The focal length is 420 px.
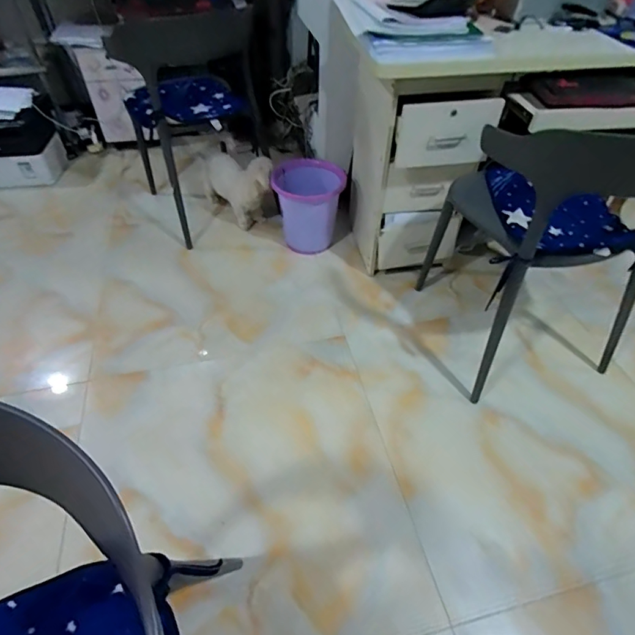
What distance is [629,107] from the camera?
1054 mm

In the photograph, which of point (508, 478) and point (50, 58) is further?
point (50, 58)

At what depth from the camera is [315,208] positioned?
1.56 metres

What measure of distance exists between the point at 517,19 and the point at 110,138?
6.704 ft

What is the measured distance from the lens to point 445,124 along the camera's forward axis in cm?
112.8

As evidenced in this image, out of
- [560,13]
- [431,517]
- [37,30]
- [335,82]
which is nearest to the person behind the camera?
[431,517]

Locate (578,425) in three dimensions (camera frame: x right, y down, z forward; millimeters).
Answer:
(712, 295, 1141)

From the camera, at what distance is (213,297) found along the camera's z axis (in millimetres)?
1542

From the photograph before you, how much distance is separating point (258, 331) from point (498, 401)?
0.78 meters

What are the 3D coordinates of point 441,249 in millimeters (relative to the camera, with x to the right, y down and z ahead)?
(459, -249, 1541)

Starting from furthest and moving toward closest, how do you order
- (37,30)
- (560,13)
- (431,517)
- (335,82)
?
1. (37,30)
2. (335,82)
3. (560,13)
4. (431,517)

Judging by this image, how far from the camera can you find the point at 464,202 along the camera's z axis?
1209mm

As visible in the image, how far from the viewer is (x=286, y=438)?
113.6 cm

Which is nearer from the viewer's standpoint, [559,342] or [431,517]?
[431,517]

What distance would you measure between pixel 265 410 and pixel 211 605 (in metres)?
0.47

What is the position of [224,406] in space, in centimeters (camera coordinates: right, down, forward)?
(-27.2, 26.0, 122.1)

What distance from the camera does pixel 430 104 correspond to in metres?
1.11

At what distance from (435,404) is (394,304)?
416mm

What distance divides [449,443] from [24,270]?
1.65 meters

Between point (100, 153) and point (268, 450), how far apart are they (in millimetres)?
2110

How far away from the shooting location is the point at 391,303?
1.53 m

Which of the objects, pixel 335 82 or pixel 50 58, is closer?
pixel 335 82

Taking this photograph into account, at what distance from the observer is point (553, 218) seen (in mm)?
1114
